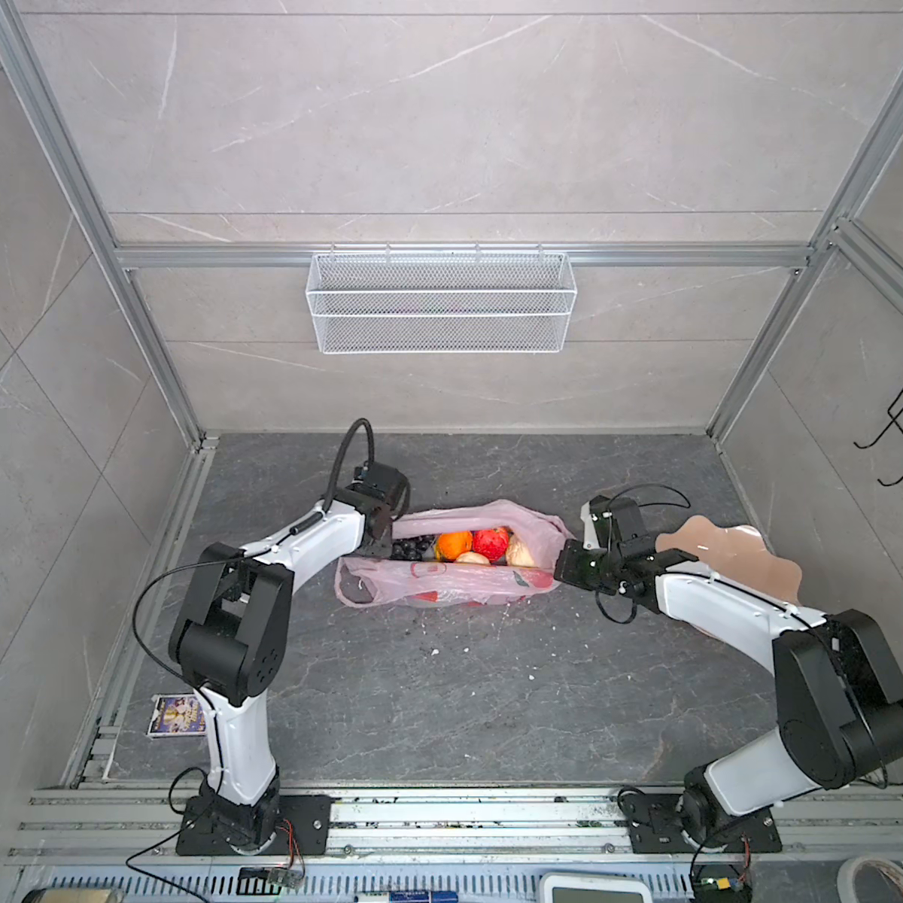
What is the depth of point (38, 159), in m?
0.79
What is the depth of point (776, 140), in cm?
82.4
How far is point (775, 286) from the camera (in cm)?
100.4
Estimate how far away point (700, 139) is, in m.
0.82
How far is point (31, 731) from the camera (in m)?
0.77
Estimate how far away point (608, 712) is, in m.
0.85
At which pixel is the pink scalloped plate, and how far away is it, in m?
(741, 551), 0.994 m
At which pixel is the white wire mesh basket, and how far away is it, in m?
(345, 317), 1.007 m
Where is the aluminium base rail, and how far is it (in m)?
(372, 830), 0.760 m
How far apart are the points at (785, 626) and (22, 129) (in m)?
1.12
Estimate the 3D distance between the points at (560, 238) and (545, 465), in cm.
45.1
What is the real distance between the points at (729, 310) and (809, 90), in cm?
35.1
